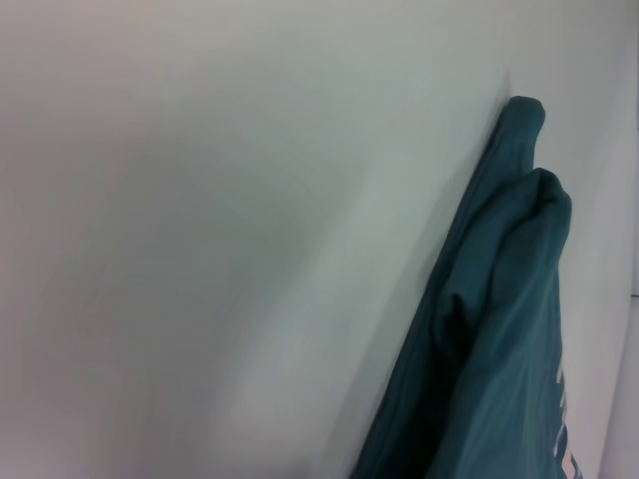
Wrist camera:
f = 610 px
Prompt: Where along the depth axis is the blue shirt located at (500, 330), counting from the camera, in metres? Leave out the unit.
Response: 0.229

Prompt: If I drew a straight line from the spot at (619, 17) to the blue shirt located at (500, 330), how long would it be, in metres? Leave out the unit.
Response: 0.593

Prompt: what's the real distance the spot at (591, 84) to the spot at (316, 274)
I need it in metres. Leave out the unit.
Response: 0.484

Prompt: At what distance from the camera does the spot at (591, 84) appear, in metres? Leave out the unit.
Response: 0.554

